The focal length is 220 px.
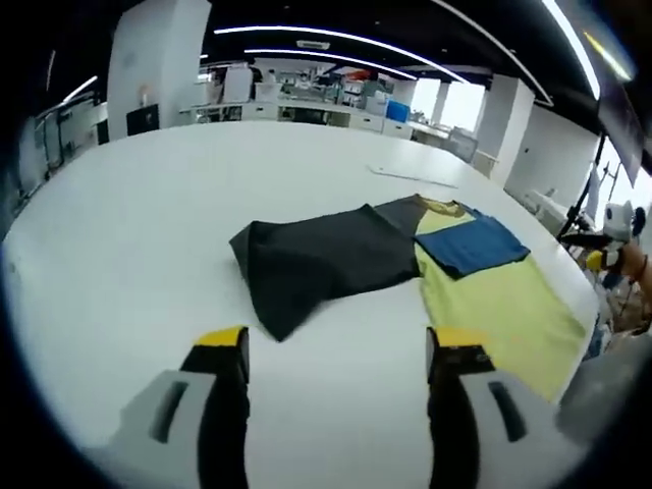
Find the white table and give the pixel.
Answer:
[132, 234]

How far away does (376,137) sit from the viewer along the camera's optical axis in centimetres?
90.8

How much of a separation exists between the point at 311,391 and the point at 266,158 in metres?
0.472

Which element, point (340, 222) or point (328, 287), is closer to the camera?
point (328, 287)

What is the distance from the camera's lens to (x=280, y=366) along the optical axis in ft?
0.452

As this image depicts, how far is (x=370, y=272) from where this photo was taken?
22.7cm

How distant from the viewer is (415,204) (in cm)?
38.2

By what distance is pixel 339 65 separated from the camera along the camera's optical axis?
501.2 cm

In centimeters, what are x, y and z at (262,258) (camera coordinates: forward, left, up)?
(19.1, 6.7, -1.7)

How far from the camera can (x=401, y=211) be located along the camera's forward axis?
349 millimetres

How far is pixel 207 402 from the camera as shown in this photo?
44 mm

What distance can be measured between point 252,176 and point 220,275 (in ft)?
0.798

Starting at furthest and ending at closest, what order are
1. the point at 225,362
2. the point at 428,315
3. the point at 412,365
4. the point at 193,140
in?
the point at 193,140
the point at 428,315
the point at 412,365
the point at 225,362

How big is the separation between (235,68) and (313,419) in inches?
101.16

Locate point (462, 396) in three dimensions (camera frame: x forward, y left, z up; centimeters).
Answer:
(4.9, -4.3, -5.4)

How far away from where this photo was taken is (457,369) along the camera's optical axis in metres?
0.062

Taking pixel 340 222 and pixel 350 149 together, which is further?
pixel 350 149

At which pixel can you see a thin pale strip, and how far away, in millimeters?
(413, 174), 545 millimeters

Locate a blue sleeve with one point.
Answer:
(471, 245)

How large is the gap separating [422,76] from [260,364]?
8094 millimetres
